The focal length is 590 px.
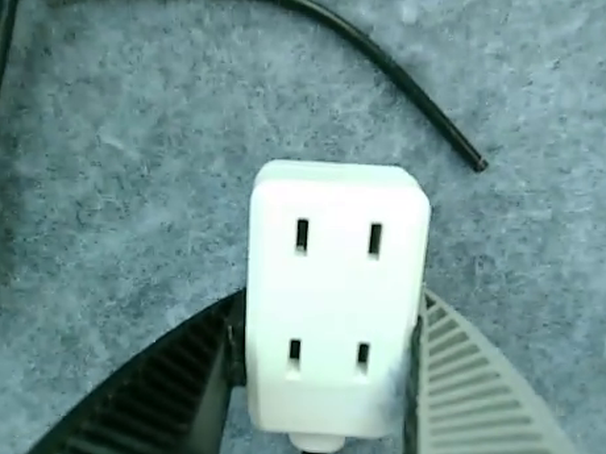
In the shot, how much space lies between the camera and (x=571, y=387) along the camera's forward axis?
0.510 ft

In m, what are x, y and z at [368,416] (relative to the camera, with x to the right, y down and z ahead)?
(0.012, 0.036, 0.115)

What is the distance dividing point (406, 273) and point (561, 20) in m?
0.067

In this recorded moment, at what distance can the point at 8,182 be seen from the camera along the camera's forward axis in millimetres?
138

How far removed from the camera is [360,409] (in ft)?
0.377

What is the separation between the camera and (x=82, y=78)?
131 mm

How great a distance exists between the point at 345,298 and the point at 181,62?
6.4cm

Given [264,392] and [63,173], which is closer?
[264,392]

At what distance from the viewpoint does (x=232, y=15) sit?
12.7 centimetres

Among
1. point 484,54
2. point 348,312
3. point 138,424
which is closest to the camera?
point 138,424

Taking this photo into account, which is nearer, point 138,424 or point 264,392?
point 138,424

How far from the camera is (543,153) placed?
0.449ft

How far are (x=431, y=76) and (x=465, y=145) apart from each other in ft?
0.055

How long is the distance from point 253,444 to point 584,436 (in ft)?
0.287

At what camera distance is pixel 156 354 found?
10.3cm

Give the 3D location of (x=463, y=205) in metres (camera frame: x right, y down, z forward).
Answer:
(0.037, -0.005, 0.141)

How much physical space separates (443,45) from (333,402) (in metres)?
0.078

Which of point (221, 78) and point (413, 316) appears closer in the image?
point (413, 316)

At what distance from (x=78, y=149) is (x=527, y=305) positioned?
0.114 meters

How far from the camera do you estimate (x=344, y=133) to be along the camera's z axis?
13.5cm

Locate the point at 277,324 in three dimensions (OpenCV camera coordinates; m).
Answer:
(-0.005, 0.018, 0.112)

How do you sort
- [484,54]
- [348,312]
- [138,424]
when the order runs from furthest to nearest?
[484,54], [348,312], [138,424]

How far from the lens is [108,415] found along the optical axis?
8.9 centimetres
